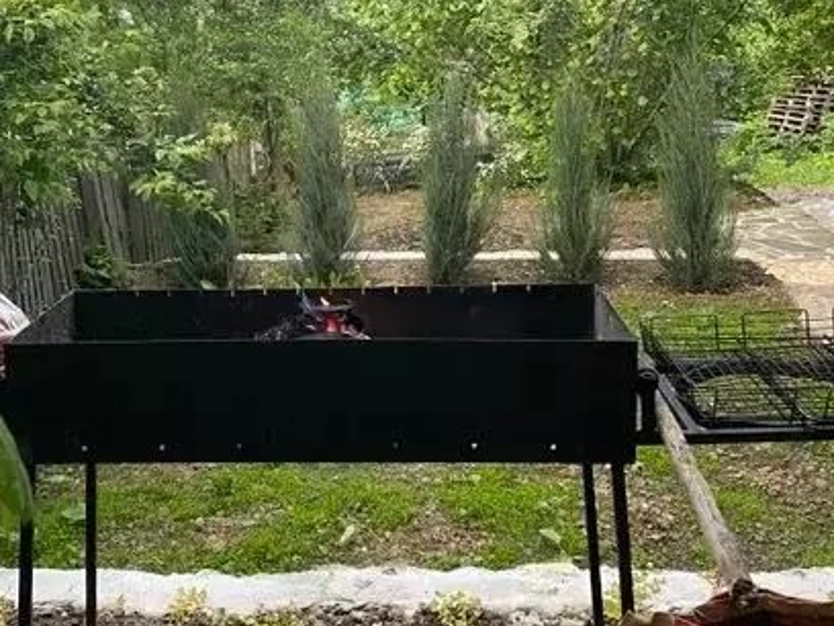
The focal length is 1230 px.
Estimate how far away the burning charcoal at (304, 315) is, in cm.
183.7
